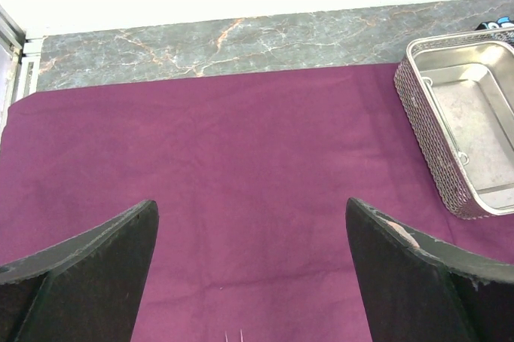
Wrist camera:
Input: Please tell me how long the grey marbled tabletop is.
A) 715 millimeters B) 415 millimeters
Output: A)
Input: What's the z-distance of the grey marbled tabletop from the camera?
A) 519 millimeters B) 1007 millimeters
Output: A)
